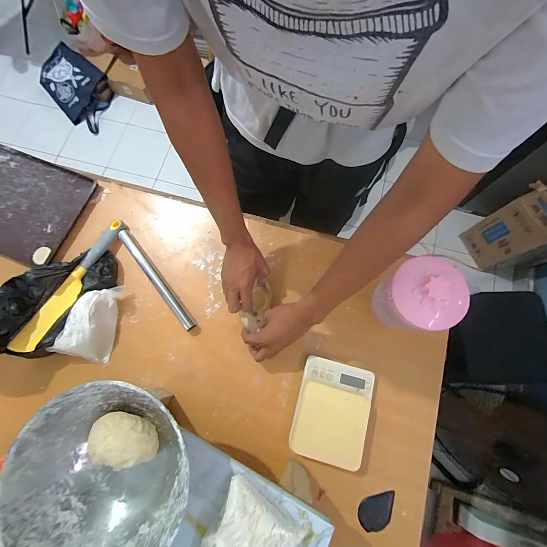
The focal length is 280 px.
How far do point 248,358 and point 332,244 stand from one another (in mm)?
305

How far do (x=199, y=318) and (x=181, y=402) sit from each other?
16.6 cm

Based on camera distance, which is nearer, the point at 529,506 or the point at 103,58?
the point at 529,506

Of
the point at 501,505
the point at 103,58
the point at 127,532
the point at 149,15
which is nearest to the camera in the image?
the point at 149,15

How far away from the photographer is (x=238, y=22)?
24.9cm

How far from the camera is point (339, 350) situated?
1.887 feet

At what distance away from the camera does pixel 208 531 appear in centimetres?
35.9

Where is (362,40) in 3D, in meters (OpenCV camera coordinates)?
(0.074, -0.194, 0.229)

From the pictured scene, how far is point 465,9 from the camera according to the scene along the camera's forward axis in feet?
0.582

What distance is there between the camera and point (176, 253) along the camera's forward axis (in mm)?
632

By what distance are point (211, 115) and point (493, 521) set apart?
1562mm

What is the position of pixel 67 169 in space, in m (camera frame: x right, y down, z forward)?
(-0.521, -0.263, 0.697)

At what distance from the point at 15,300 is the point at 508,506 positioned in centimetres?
160.4

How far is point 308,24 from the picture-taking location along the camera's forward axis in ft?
0.747

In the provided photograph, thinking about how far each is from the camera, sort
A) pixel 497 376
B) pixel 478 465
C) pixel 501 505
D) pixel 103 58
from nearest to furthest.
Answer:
pixel 497 376 → pixel 501 505 → pixel 478 465 → pixel 103 58

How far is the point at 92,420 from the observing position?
397 millimetres

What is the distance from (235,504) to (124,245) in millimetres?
541

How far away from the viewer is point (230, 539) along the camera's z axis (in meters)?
0.344

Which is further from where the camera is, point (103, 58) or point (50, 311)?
point (103, 58)

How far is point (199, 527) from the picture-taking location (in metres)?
0.367

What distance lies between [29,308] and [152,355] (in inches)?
9.56

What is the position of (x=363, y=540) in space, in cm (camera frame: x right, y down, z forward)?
(16.0, 47.3, 48.9)

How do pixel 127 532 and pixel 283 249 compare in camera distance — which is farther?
pixel 283 249
